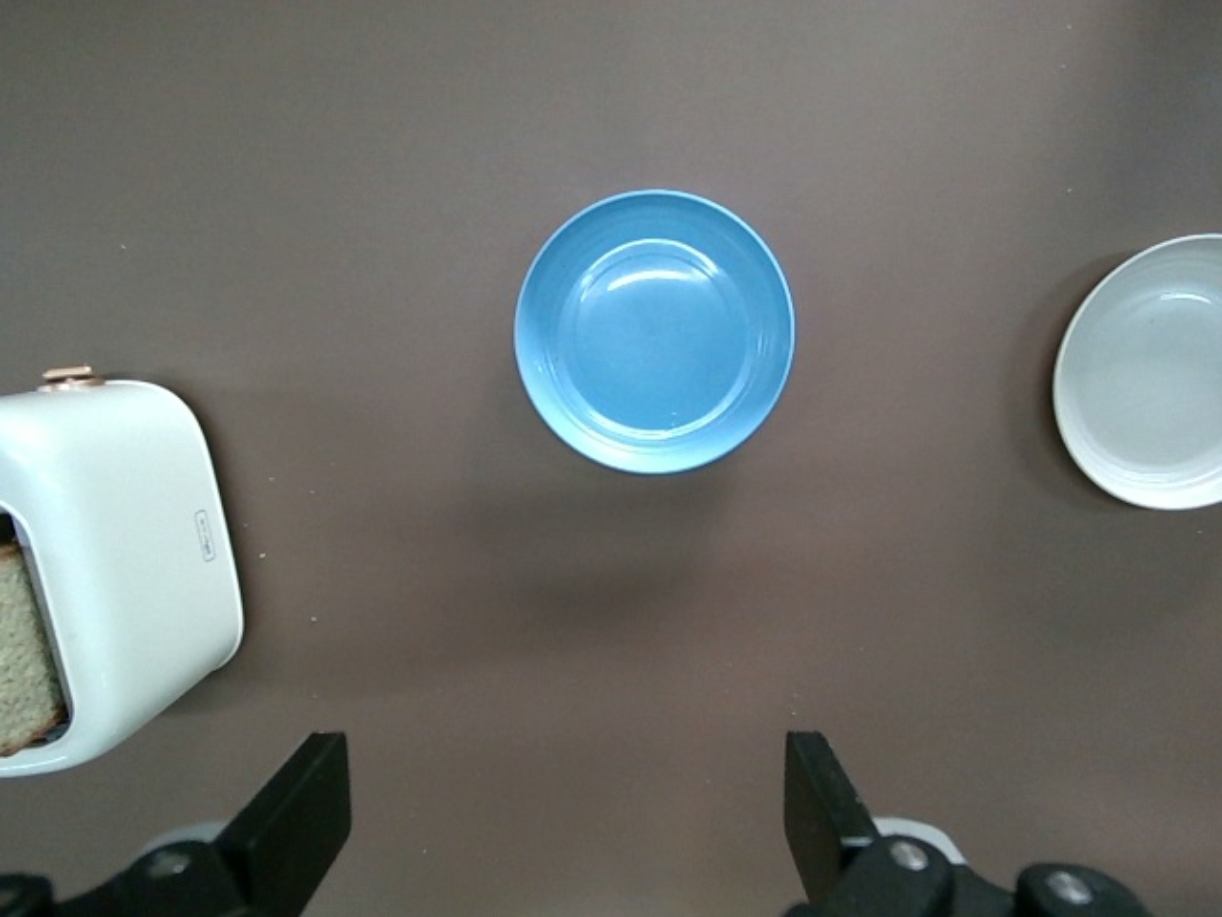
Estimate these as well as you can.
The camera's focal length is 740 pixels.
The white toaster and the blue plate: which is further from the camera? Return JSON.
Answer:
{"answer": "blue plate"}
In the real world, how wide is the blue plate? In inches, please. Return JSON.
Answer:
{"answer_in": 7.7}
